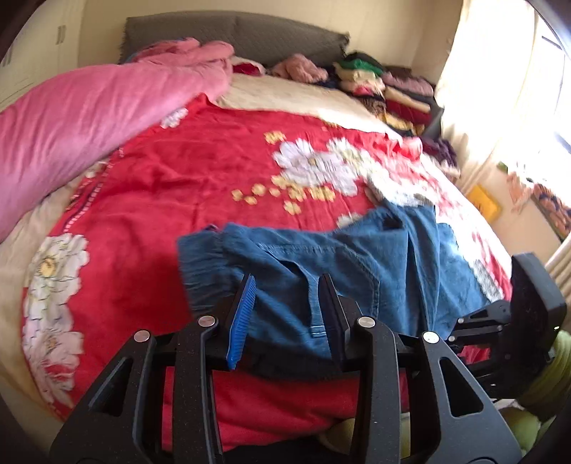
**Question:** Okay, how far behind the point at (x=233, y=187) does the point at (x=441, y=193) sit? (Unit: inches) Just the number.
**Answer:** 7.1

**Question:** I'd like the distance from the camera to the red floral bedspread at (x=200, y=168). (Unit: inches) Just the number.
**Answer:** 12.2

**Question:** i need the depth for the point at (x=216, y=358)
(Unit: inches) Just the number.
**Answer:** 2.4

